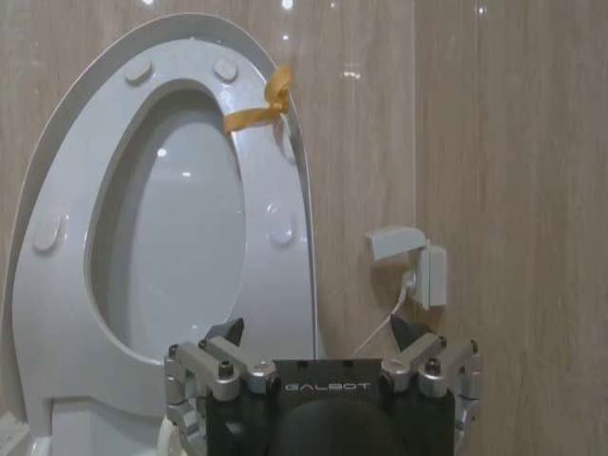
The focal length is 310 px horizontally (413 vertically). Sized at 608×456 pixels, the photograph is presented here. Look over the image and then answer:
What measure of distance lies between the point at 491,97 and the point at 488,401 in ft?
1.15

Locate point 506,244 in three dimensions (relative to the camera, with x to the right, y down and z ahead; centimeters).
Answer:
(28.4, 1.8, 43.6)

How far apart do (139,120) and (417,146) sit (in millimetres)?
575

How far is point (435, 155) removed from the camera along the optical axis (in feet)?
2.17

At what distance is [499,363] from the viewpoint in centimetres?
43.8

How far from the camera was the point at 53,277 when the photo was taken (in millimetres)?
371

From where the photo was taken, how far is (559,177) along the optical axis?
0.35m

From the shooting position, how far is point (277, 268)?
0.38 metres

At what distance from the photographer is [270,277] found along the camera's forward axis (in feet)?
1.25

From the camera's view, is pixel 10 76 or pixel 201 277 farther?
pixel 10 76

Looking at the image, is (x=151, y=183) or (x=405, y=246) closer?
(x=151, y=183)

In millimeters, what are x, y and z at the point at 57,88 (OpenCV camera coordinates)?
(-576, -238, 699)

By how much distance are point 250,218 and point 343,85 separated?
0.44 m

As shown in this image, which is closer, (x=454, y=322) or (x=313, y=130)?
(x=454, y=322)

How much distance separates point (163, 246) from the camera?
45.4cm

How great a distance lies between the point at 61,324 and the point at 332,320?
48.8 cm

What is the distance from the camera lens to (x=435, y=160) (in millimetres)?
660

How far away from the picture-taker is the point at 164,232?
456 mm

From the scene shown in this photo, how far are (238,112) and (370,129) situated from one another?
1.284 feet

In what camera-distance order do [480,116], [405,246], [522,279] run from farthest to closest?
[405,246] → [480,116] → [522,279]

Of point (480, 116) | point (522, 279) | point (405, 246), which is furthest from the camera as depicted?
point (405, 246)

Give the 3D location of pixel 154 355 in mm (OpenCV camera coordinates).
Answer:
(-214, 134, 423)

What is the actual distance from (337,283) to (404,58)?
0.44 meters
